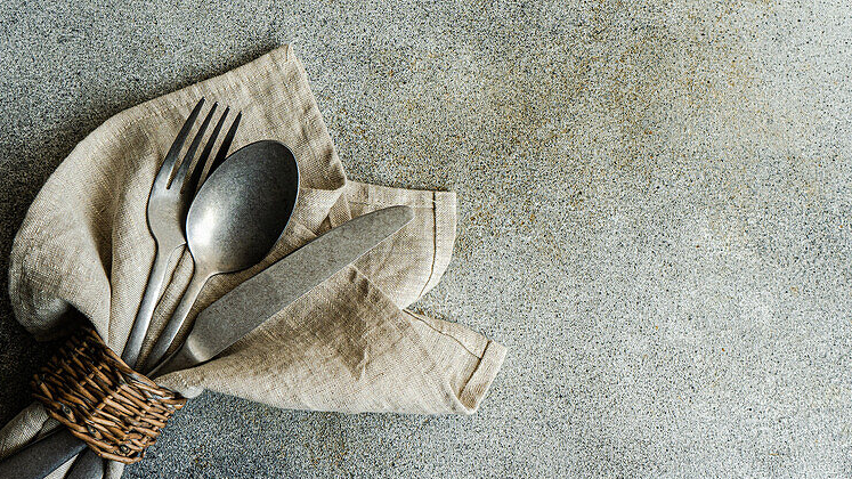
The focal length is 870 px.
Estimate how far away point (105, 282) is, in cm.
35.7
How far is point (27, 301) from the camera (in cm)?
35.4
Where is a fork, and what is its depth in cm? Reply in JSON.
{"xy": [165, 242], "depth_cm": 37.0}
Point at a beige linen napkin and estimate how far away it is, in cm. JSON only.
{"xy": [284, 351], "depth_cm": 36.8}
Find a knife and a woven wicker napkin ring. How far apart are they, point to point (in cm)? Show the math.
Knife: at (193, 349), depth ≈ 35.7 cm
Woven wicker napkin ring: at (103, 398), depth ≈ 34.0 cm
Gap in the image plane ≈ 3.5 cm
Depth gap = 35.7 - 34.0 = 1.7 cm
Distance = √(gap in the image plane² + depth gap²) = √(3.5² + 1.7²) = 3.9 cm
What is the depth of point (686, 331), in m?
0.418
